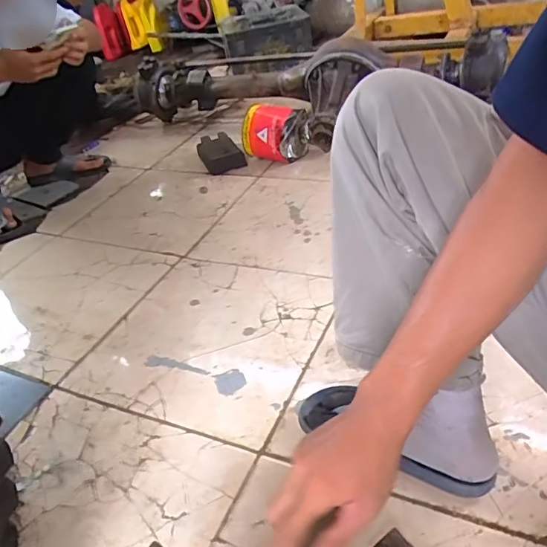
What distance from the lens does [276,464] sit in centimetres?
67.9

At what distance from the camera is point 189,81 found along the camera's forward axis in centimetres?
174.8

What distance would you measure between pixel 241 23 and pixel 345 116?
2.084 meters

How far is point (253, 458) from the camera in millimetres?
691

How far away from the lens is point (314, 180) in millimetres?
1385

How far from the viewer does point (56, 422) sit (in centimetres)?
79.1

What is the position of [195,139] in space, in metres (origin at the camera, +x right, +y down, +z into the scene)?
(-0.275, -0.474, 1.745)

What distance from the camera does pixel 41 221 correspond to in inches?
53.54

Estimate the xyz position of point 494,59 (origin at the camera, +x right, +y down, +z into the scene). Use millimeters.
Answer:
(612, -591, 1366)

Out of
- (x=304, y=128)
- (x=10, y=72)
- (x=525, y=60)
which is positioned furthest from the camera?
(x=304, y=128)

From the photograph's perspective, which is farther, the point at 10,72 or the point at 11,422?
the point at 10,72

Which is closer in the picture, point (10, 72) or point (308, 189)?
point (10, 72)

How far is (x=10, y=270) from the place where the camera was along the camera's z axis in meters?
1.164

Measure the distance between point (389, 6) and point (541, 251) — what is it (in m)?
2.340

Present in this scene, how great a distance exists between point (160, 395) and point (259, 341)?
0.192 m

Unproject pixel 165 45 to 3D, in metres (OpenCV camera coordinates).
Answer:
(-0.584, -1.231, 2.667)

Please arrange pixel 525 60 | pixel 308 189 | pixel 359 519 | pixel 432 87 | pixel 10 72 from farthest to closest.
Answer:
1. pixel 308 189
2. pixel 10 72
3. pixel 432 87
4. pixel 359 519
5. pixel 525 60

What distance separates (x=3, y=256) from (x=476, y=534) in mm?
1172

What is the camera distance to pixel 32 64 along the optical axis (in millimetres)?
1051

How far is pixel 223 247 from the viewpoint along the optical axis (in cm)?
116.0

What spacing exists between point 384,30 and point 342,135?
6.077 ft

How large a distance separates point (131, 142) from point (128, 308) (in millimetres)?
995

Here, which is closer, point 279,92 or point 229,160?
point 229,160
